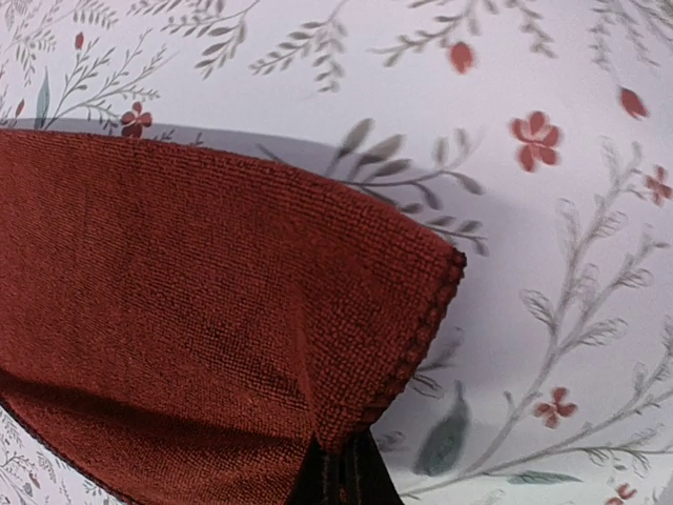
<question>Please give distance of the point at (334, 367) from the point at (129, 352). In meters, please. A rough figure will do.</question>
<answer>Around 0.07 m.</answer>
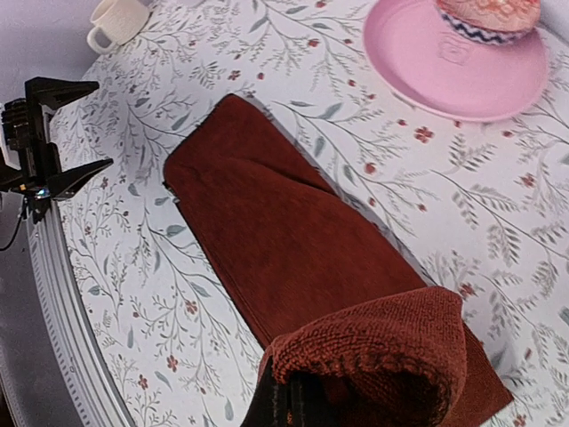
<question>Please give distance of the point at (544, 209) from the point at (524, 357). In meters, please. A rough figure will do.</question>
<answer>Around 0.13 m.</answer>
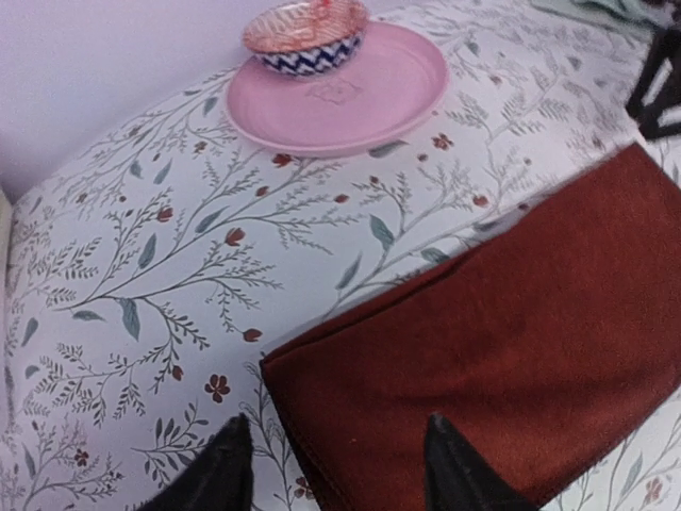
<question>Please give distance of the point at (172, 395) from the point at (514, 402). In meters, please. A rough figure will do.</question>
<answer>Around 0.20 m.</answer>
